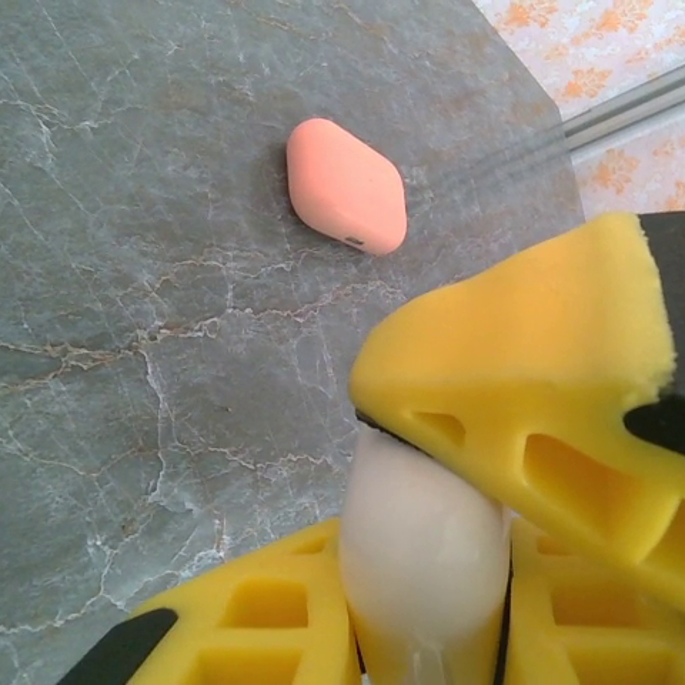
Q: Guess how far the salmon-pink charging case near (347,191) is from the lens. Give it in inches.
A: around 8.4 in
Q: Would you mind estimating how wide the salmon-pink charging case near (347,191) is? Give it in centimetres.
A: around 5.9 cm
